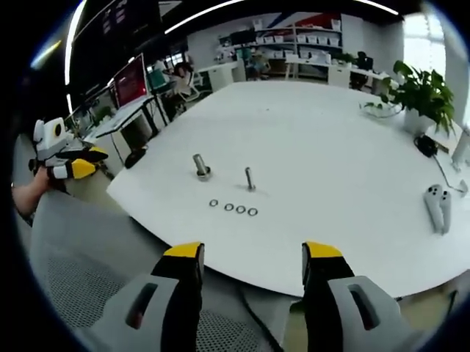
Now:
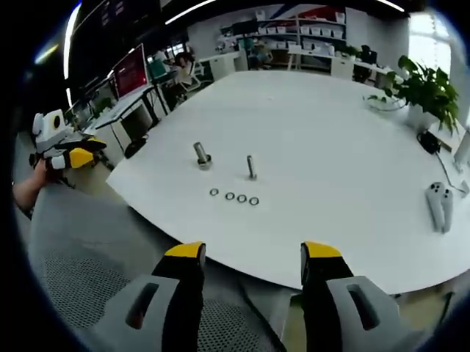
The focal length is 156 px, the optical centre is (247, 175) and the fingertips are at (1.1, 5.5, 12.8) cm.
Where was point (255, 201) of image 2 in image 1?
[254, 212]
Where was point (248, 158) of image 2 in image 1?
[247, 169]
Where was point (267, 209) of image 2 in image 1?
[266, 219]
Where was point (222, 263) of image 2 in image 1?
[222, 273]
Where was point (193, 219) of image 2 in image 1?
[193, 229]
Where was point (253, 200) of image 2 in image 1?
[252, 211]
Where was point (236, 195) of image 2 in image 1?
[235, 206]
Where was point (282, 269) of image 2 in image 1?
[282, 276]
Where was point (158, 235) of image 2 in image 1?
[160, 245]
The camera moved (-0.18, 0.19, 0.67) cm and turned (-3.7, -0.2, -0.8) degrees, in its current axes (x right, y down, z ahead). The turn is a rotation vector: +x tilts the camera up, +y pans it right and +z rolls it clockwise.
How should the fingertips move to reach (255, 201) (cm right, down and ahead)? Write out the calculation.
Match in image 1: (254, 212)
Lens distortion: small
With the camera's turn undone = (254, 212) rotated by (3.7, 0.2, 0.8) degrees = (254, 202)
Disparity in x = 254 - 255 = -1 px, too small to triangulate
Estimated depth ≈ 28.7 cm
Right of the camera = (x - centre x) * depth / focal length = (255 - 247) * 28.7 / 156 = 1.5 cm
Down from the camera = (y - centre y) * depth / focal length = (201 - 175) * 28.7 / 156 = 4.8 cm
From the fingertips = (right, down, depth) - fingertips = (1.5, 4.8, 28.7) - (1.1, 5.5, 12.8) = (0.4, -0.7, 15.9) cm
Between the fingers? no
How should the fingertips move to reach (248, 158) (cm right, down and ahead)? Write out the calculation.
Match in image 1: (247, 169)
Lens distortion: small
With the camera's turn undone = (247, 169) rotated by (3.7, 0.2, 0.8) degrees = (248, 159)
Disparity in y = 159 - 158 = 1 px, too small to triangulate
Estimated depth ≈ 28.0 cm
Right of the camera ≈ 0.2 cm
Down from the camera ≈ -3.2 cm
From the fingertips = (right, down, depth) - fingertips = (0.2, -3.2, 28.0) - (1.1, 5.5, 12.8) = (-0.9, -8.7, 15.2) cm
Between the fingers? no
